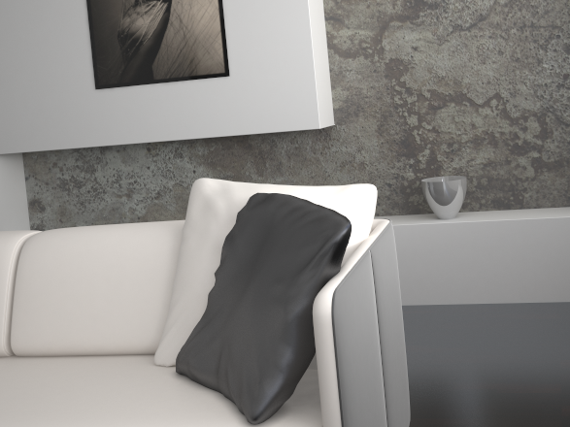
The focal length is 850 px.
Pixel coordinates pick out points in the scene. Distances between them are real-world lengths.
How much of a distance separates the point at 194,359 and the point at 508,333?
1800 millimetres

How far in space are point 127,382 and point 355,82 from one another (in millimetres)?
2469

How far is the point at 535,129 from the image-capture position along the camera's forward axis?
4071 mm

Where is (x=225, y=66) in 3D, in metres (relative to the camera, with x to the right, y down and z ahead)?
(-0.29, -0.73, 4.20)

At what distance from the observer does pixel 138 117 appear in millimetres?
4389

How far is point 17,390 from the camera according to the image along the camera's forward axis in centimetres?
224

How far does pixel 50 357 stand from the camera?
2.55m

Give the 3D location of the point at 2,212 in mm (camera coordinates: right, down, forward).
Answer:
(-1546, -15, 4776)

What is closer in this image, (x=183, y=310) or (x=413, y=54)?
(x=183, y=310)

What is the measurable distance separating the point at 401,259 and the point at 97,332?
1940 mm

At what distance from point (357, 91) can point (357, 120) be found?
149 millimetres

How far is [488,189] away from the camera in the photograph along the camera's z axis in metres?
4.19

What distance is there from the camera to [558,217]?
3.84 metres

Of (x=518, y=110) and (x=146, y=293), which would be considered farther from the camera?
(x=518, y=110)

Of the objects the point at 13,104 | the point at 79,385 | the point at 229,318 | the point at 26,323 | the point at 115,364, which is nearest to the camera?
the point at 229,318

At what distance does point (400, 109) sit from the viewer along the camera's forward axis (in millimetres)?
4253

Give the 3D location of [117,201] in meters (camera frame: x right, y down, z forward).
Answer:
(-0.93, -0.07, 4.82)

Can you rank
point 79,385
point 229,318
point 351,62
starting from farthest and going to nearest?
point 351,62 → point 79,385 → point 229,318

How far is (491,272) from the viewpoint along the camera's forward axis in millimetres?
3972

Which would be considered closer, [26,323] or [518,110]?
[26,323]

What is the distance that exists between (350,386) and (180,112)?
275cm

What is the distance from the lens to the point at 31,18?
448 cm

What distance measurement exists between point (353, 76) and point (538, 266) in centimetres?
130
